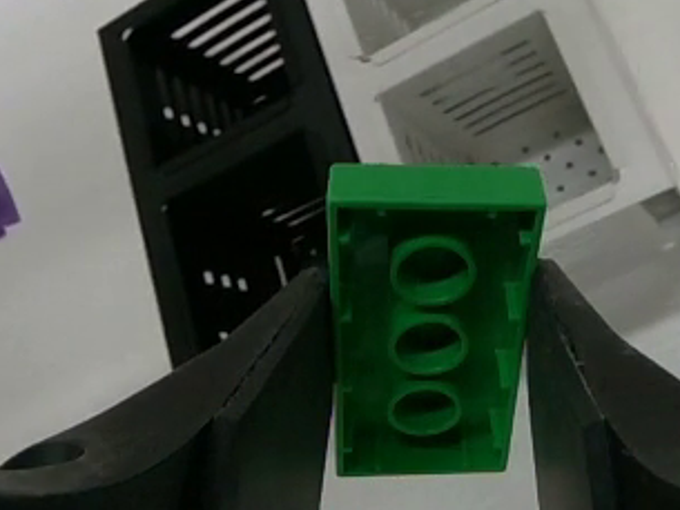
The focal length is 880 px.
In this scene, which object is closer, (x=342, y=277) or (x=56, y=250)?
(x=342, y=277)

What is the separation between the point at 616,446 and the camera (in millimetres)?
74

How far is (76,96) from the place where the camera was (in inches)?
24.61

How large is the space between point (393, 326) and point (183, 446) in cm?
6.7

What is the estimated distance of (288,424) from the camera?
0.108 meters

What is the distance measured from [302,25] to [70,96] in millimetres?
301

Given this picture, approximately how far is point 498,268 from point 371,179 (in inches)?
0.99

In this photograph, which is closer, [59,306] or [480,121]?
[480,121]

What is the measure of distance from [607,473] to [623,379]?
23mm

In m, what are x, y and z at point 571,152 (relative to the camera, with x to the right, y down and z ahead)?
(0.113, -0.050, 0.417)

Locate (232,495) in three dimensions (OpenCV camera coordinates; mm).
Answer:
(-9, 21, 83)

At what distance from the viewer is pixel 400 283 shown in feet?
0.446

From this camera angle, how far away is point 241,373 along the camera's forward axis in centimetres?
10.0

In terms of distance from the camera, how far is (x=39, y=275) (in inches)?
24.15

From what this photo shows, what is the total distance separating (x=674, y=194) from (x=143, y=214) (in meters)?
0.227

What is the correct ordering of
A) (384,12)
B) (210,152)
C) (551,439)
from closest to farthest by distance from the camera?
1. (551,439)
2. (210,152)
3. (384,12)

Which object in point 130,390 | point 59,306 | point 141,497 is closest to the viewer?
point 141,497

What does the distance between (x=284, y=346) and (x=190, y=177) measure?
0.961ft

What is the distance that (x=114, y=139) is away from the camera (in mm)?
602

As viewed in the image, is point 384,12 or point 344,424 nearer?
point 344,424

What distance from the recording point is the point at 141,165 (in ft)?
1.339

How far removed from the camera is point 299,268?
481 mm

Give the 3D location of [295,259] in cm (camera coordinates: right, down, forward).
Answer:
(-2.3, 0.2, 48.5)
